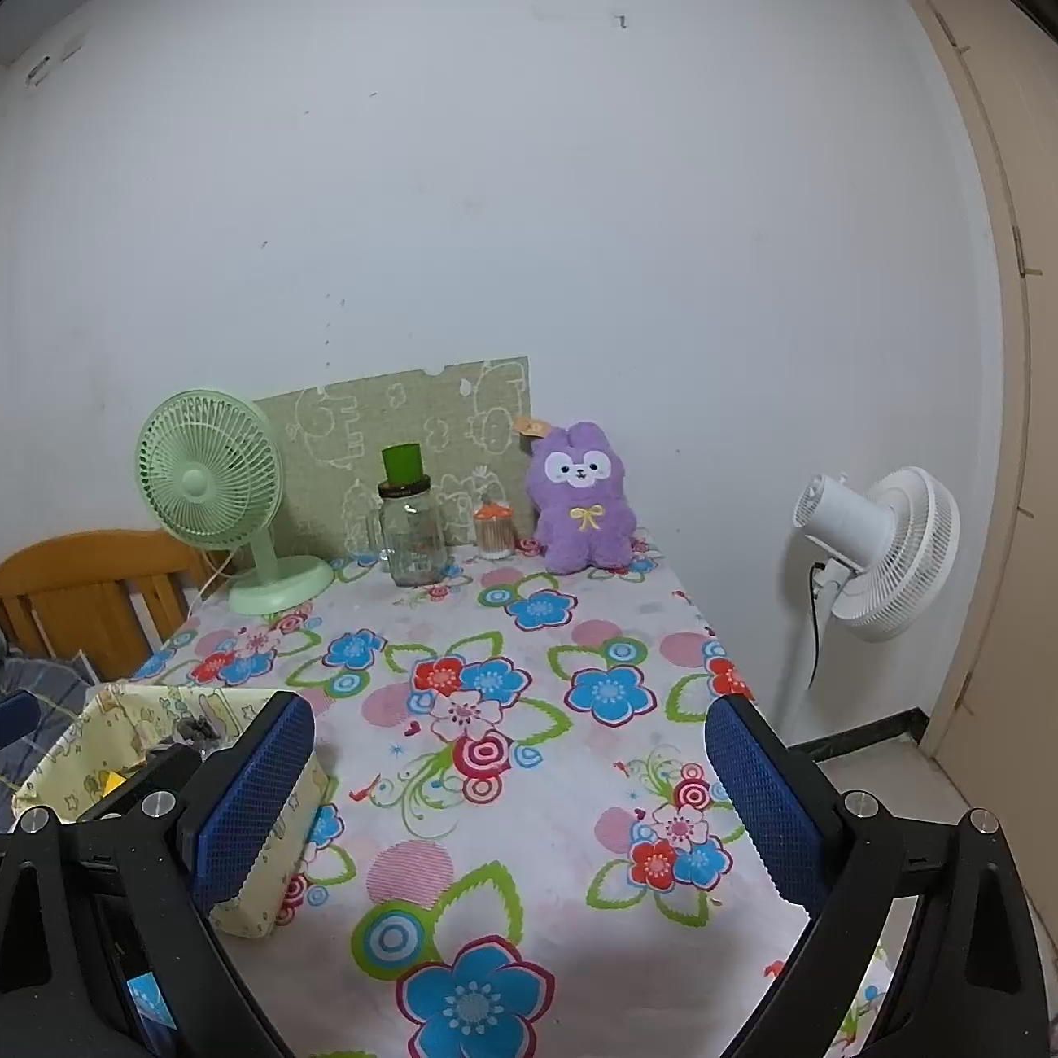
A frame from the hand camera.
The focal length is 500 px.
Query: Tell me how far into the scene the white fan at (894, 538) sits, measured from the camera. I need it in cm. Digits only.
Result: 58.7
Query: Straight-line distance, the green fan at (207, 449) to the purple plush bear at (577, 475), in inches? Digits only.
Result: 19.0
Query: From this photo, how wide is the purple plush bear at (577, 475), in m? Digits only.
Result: 0.119
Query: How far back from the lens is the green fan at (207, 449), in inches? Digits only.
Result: 20.5
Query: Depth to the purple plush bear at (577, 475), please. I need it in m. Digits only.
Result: 0.670
